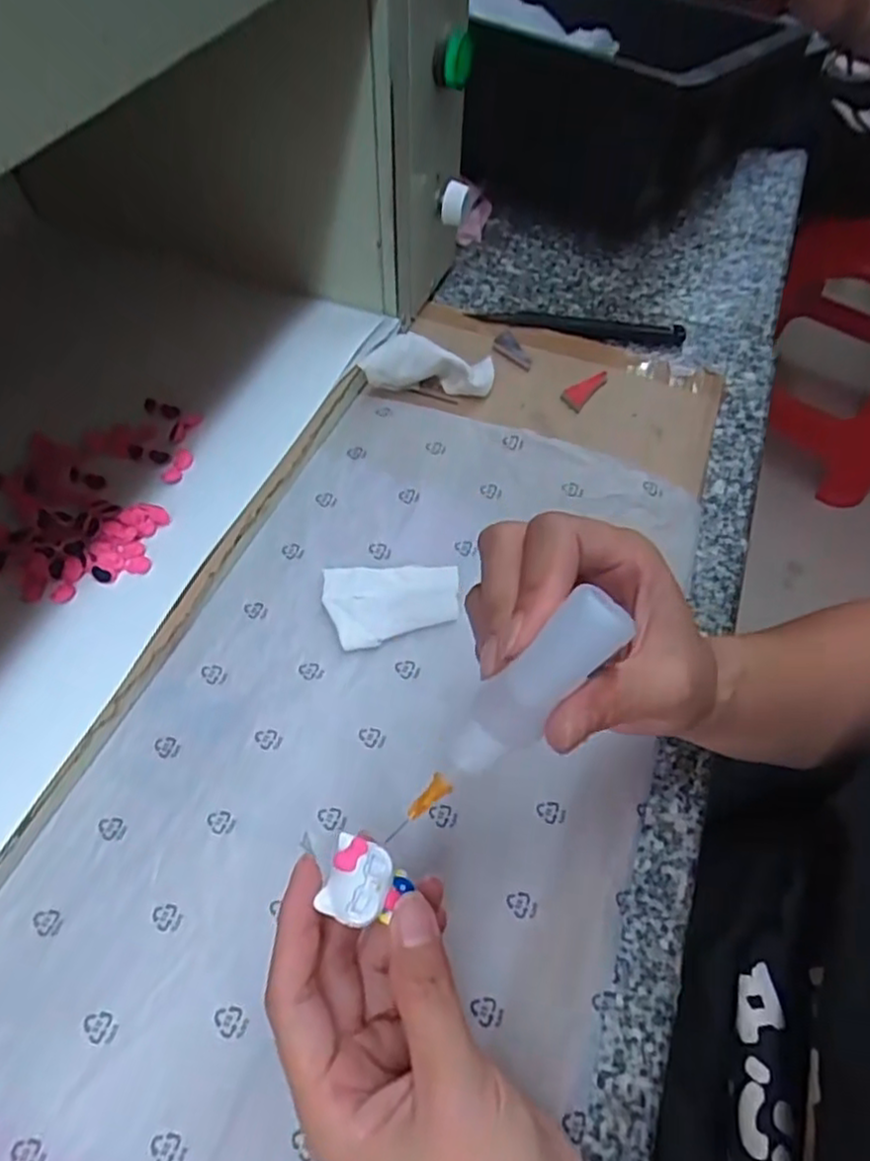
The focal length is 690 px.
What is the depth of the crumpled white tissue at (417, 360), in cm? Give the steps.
Edges: (357, 364), (494, 376)
True span: about 8.5 cm
Apparent span = sqrt((494 - 357)^2 + (376 - 364)^2) = 138 px
Depth = focal length * true span / apparent span = 690 * 8.5 / 138 = 42.5 cm
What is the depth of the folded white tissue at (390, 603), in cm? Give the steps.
Edges: (324, 608), (459, 604)
True span: about 6.8 cm
Apparent span = sqrt((459 - 324)^2 + (608 - 604)^2) = 135 px
Depth = focal length * true span / apparent span = 690 * 6.8 / 135 = 34.8 cm
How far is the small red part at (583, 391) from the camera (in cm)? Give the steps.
Edges: (604, 370), (569, 409)
True span: about 3.4 cm
Apparent span = sqrt((604 - 569)^2 + (409 - 370)^2) = 52 px
Depth = focal length * true span / apparent span = 690 * 3.4 / 52 = 45.1 cm
